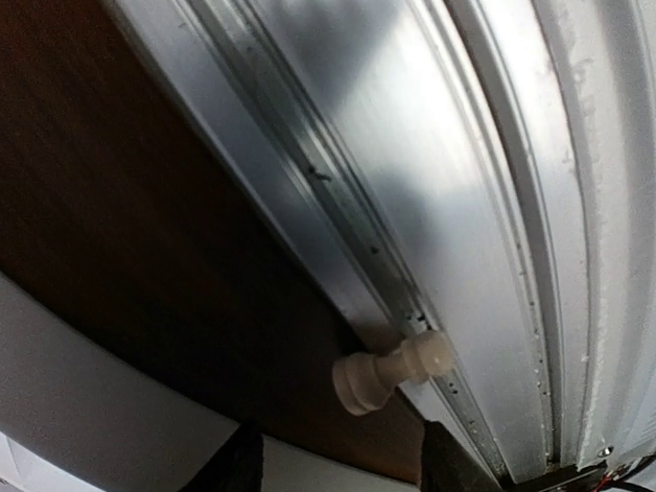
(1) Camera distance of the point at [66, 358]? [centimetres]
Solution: 8
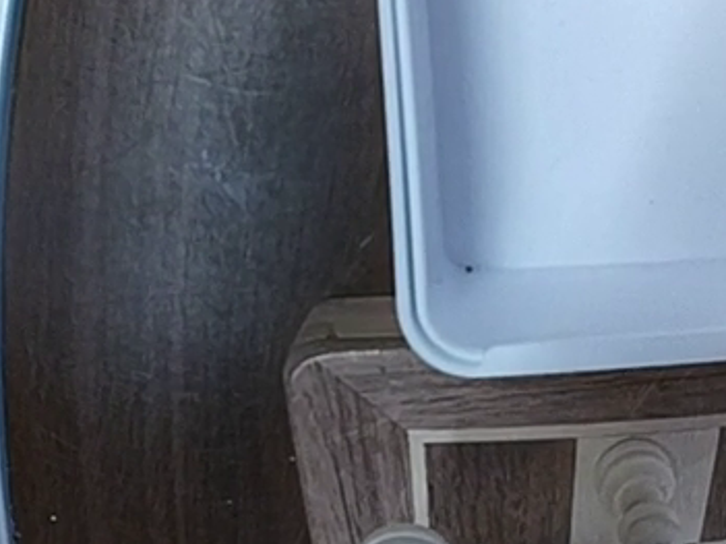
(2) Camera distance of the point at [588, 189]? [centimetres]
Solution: 13
